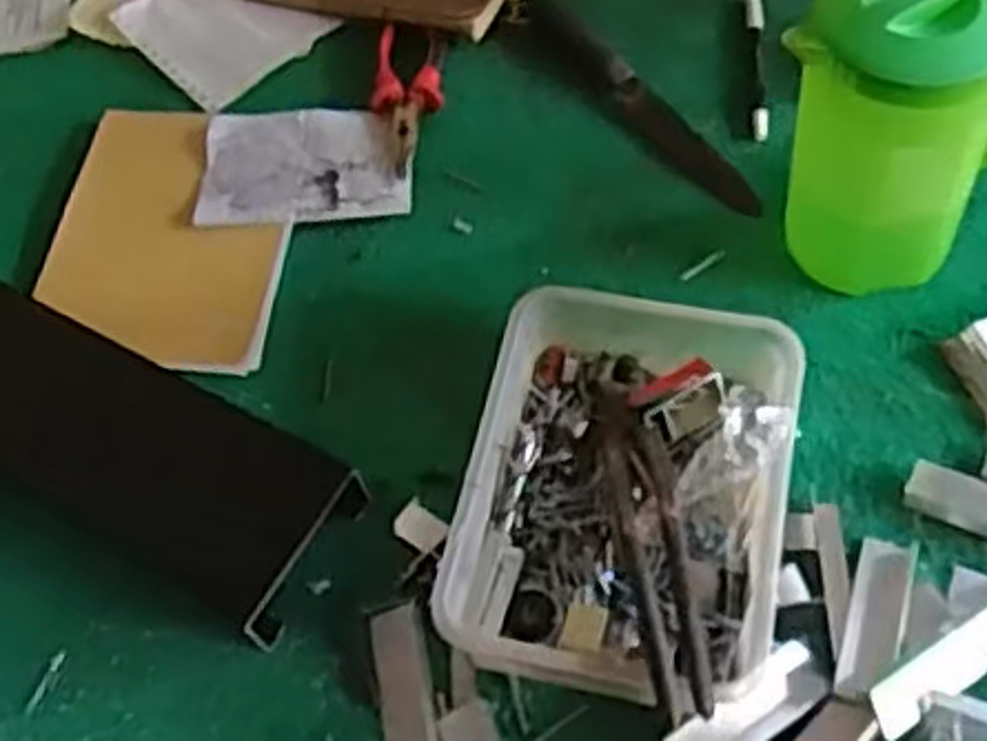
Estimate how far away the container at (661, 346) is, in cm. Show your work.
Edges: (658, 300), (597, 694)
Actual size ≈ 22.0 cm
Apparent size = sqrt((658 - 597)^2 + (694 - 300)^2) = 399 px
Focal length ≈ 1250 px
Depth = focal length * actual size / apparent size = 1250 * 22.0 / 399 = 68.9 cm
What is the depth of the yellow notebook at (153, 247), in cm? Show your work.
Edges: (207, 116), (118, 345)
Actual size ≈ 16.6 cm
Apparent size = sqrt((207 - 118)^2 + (345 - 116)^2) = 246 px
Depth = focal length * actual size / apparent size = 1250 * 16.6 / 246 = 84.3 cm
